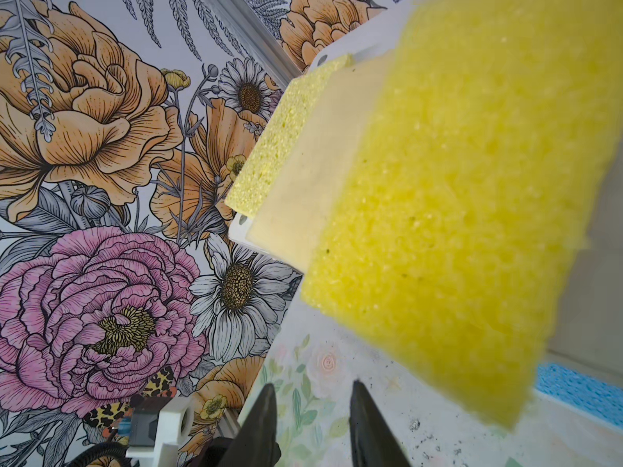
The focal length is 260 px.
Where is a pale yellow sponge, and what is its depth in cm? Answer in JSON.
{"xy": [271, 150], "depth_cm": 20.2}
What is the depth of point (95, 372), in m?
0.485
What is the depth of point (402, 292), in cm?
8.3
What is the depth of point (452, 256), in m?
0.077
